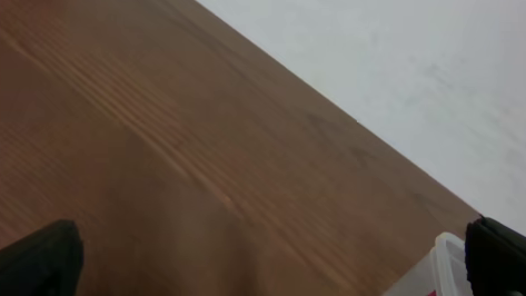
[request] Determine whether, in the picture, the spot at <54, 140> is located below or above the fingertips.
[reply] above
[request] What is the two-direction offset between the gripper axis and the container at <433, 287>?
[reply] right by 0.108 m, down by 0.162 m
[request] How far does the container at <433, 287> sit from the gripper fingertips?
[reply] 0.223 m
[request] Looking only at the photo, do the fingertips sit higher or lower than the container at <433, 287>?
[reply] higher
